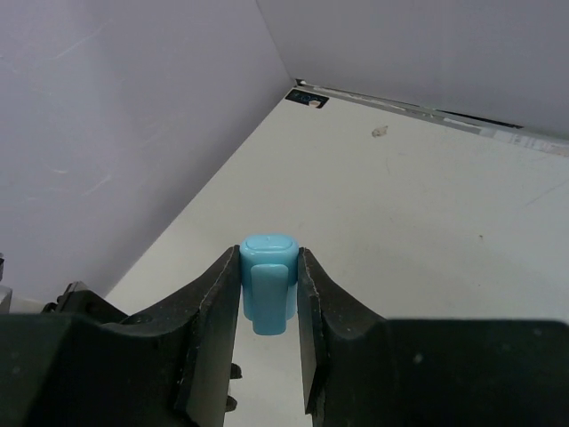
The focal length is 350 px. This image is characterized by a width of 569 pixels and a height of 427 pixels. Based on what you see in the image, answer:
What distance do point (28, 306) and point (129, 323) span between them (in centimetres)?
18.1

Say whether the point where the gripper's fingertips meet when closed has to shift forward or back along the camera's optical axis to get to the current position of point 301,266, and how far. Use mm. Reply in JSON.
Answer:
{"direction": "back", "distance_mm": 28}

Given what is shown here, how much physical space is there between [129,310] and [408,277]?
491 mm

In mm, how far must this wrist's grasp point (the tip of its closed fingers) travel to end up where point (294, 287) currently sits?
17

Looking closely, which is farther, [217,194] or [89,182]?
[217,194]

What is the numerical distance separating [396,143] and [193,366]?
610mm

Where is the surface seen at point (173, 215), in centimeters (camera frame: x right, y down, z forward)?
(-24.6, -0.7, 77.2)

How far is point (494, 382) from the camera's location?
0.031 metres

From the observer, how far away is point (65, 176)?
58.5 centimetres

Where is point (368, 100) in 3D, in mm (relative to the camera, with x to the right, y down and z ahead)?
(170, -242, 708)

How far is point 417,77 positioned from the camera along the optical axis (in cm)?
61.2

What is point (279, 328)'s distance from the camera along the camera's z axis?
159 mm

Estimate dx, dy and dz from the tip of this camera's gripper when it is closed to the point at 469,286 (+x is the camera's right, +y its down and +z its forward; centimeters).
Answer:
(24.6, 7.2, 29.8)

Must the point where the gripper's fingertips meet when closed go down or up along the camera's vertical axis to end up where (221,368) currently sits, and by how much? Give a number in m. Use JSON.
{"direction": "down", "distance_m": 0.025}

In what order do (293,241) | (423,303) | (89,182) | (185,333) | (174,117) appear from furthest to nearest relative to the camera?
(174,117)
(89,182)
(423,303)
(293,241)
(185,333)

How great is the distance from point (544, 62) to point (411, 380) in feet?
1.906

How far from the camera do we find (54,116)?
0.538 m

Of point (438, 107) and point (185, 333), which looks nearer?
point (185, 333)

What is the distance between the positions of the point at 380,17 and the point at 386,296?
0.440 metres

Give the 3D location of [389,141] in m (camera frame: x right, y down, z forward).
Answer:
(0.187, -0.137, 0.620)

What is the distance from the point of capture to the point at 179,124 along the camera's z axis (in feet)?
2.270

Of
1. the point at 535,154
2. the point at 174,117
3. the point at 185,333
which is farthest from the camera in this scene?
the point at 174,117

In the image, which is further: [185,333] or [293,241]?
[293,241]

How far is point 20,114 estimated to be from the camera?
0.508 m

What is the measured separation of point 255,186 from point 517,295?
460 millimetres

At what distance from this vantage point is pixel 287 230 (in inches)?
23.64

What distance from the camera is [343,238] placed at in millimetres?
552
